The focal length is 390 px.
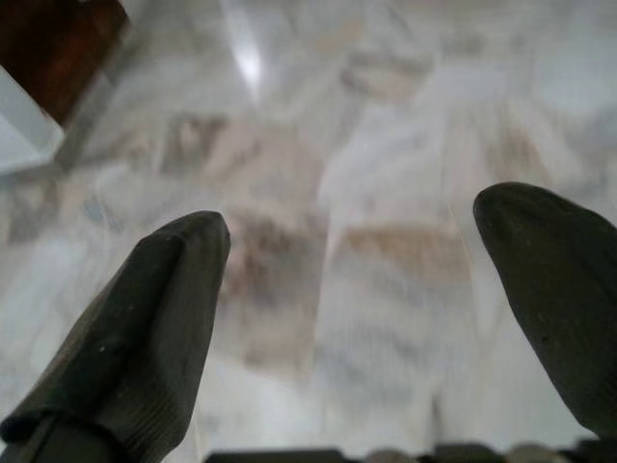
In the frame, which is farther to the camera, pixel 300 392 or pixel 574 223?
pixel 300 392

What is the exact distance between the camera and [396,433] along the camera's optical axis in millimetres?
666

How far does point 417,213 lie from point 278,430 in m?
0.55

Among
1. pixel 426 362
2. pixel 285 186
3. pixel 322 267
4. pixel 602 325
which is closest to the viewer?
pixel 602 325

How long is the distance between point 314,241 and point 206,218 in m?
0.84

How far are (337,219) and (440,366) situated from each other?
40.1 cm

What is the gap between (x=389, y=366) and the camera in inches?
28.79

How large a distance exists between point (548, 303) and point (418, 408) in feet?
2.27

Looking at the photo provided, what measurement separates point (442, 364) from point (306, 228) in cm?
43.3

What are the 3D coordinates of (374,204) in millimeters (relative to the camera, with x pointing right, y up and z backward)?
(163, 64, -947)

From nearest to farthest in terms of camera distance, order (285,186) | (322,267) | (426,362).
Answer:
(426,362) → (322,267) → (285,186)

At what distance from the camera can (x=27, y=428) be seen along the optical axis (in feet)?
0.18

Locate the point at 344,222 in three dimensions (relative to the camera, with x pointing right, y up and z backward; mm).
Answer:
(89, 19, -938)

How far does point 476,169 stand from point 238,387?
73.8cm

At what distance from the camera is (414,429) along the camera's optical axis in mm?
664

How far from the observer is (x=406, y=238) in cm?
87.5

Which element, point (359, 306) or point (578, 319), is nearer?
point (578, 319)

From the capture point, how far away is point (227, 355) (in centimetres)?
82.3

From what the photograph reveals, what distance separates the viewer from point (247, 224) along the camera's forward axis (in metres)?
1.01

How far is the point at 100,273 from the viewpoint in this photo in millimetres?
1035

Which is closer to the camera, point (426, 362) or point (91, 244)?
point (426, 362)

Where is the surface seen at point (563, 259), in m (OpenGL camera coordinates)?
(0.047, -0.005, -0.070)

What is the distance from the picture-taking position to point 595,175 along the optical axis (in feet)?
2.82
